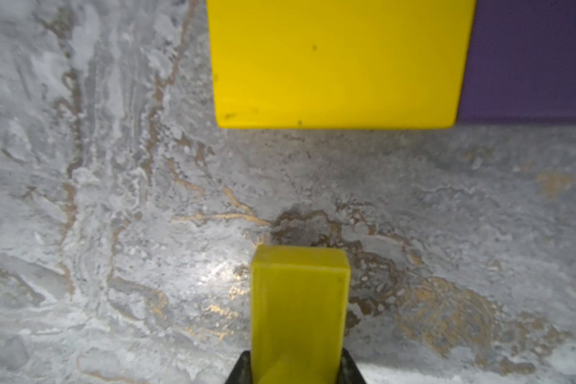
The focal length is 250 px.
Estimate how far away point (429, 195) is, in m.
0.083
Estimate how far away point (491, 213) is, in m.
0.083
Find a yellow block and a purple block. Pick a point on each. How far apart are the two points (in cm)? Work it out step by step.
Yellow block: at (298, 278), depth ≈ 7.4 cm
Purple block: at (564, 60), depth ≈ 5.7 cm
Difference in the image plane ≈ 7.7 cm
Depth difference = 7.4 − 5.7 = 1.7 cm
Distance = √(difference in the image plane² + depth difference²) = √(7.7² + 1.7²) = 7.9 cm
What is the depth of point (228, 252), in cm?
9.5
